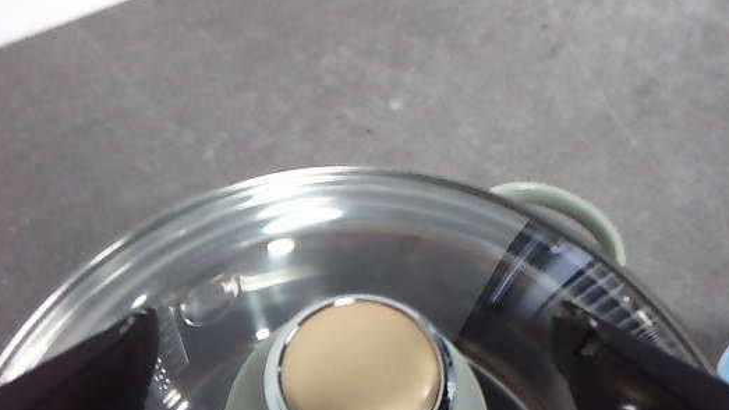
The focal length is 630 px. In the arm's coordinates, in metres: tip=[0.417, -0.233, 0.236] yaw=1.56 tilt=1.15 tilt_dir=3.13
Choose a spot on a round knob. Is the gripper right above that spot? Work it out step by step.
Round knob: at (358, 382)
Going straight down, the gripper lands at: (358, 392)
Offset right in the picture ~ 0.000 m
Offset up in the picture ~ 0.003 m
Picture right, in the arm's axes = (cos(yaw), sin(yaw)) = (cos(1.56), sin(1.56)) = (0.011, 1.000)
Picture up, in the arm's axes = (-sin(yaw), cos(yaw)) = (-1.000, 0.011)
Move = offset right * picture right + offset up * picture up = 0.000 * (0.011, 1.000) + 0.003 * (-1.000, 0.011) = (-0.003, 0.000) m
Goal = tip + move = (0.417, -0.233) + (-0.003, 0.000) = (0.414, -0.233) m
Distance to move = sqrt((-0.003)**2 + 0.000**2) = 0.003 m
Lined up (within 0.02 m)? 0.003 < 0.02, so yes
